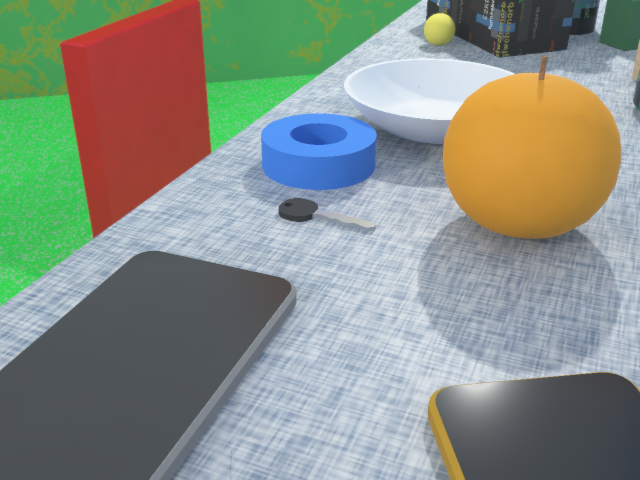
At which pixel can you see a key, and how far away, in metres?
(312,211), 0.369 metres

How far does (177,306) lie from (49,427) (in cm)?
7.2

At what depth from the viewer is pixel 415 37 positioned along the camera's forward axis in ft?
2.170

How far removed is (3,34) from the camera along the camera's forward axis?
115.25 inches

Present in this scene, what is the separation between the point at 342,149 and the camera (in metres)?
0.396

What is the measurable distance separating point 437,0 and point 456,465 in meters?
0.549

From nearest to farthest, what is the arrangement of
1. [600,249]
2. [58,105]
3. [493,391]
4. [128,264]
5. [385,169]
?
[493,391] < [128,264] < [600,249] < [385,169] < [58,105]

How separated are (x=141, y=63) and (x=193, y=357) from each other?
58.76 inches

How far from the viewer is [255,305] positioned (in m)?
0.290

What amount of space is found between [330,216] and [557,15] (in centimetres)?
35.1

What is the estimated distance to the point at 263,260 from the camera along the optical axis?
335mm

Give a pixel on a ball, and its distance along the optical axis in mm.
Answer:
(439, 29), 621 mm

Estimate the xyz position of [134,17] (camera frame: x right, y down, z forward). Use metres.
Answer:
(-0.412, -0.495, 1.661)

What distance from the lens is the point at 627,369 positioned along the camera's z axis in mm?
270

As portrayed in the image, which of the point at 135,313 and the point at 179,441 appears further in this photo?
the point at 135,313

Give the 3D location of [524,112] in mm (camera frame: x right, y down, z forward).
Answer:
(85, -53, 311)

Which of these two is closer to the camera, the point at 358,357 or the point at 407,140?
the point at 358,357

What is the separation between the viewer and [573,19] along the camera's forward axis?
2.174 ft

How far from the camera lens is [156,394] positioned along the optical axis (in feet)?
0.808
